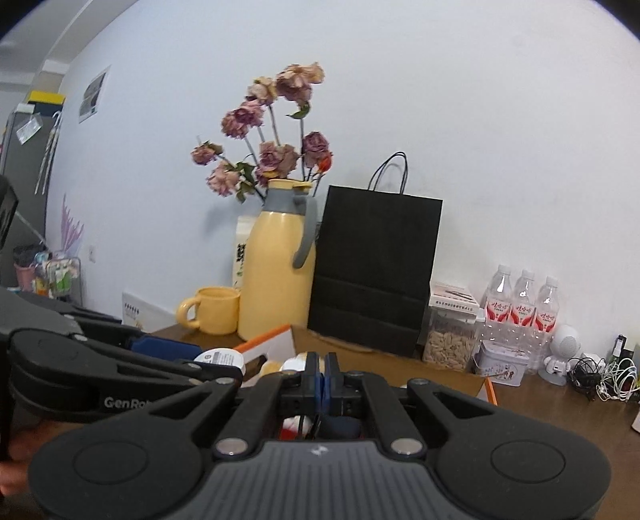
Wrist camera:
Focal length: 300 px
Input: Which one is closer up, the surface at (194, 93) or the surface at (350, 322)?
Output: The surface at (350, 322), it seems.
Input: How far is the surface at (129, 258) from where the picture was taken?
Output: 1120 millimetres or so.
Input: Range to the surface at (309, 481)?
Output: 46 millimetres.
